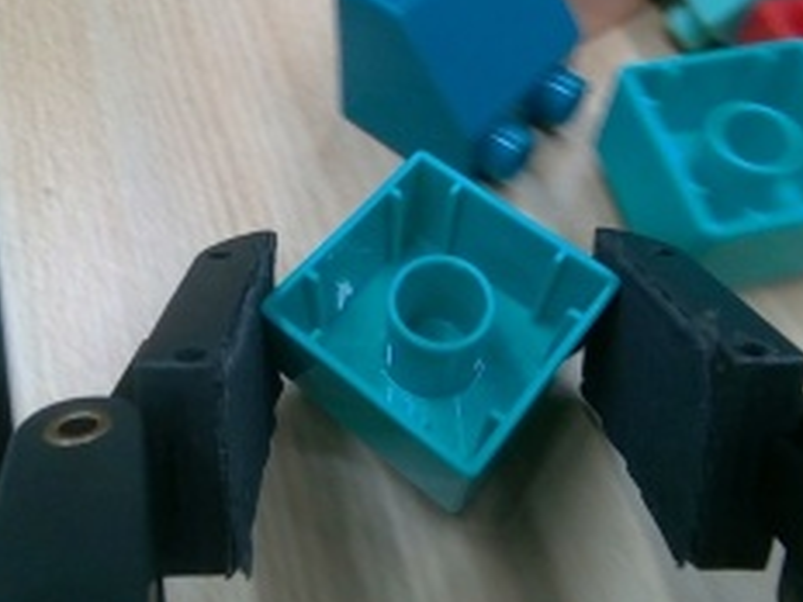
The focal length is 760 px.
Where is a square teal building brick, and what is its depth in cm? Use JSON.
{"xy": [434, 313], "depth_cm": 8.7}
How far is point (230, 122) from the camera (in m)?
0.139
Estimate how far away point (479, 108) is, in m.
0.118
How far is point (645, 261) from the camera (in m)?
0.083
